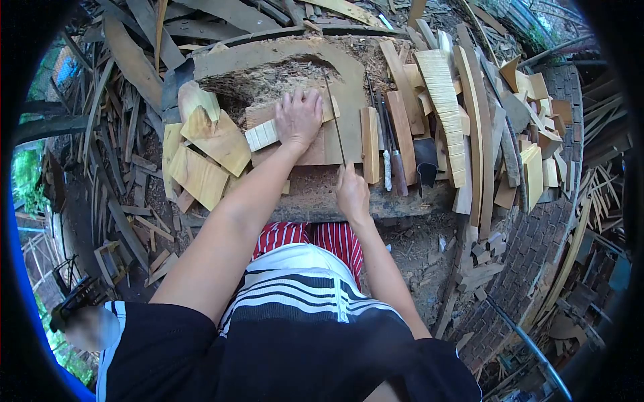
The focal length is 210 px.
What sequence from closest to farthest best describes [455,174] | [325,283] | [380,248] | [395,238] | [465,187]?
1. [325,283]
2. [380,248]
3. [455,174]
4. [465,187]
5. [395,238]

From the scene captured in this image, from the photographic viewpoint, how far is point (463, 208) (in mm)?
566

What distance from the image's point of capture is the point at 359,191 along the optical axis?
0.42 m

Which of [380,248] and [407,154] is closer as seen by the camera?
[380,248]

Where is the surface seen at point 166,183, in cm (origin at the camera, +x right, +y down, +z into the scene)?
(-54.4, -6.3, 55.9)

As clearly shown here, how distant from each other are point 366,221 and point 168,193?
0.65m

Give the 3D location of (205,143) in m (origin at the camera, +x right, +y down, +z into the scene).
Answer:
(-0.337, -0.166, 0.500)

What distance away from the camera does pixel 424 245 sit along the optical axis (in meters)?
1.40

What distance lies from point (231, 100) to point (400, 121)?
1.694ft

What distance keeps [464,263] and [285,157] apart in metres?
1.69

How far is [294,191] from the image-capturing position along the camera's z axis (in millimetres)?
628

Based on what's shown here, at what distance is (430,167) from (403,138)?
0.418 feet

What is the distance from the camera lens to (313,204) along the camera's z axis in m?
0.64

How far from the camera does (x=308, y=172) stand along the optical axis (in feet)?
2.03

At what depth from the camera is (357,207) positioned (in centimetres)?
40.9

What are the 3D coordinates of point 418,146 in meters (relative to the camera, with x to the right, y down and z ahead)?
(0.291, -0.170, 0.575)

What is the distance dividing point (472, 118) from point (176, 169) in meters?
0.91

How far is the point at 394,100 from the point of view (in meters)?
0.52

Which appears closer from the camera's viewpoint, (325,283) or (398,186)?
(325,283)

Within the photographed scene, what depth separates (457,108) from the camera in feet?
1.48

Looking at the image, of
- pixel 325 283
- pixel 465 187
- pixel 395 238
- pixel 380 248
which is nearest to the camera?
pixel 325 283

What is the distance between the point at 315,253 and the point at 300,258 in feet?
0.10

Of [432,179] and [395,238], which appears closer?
[432,179]
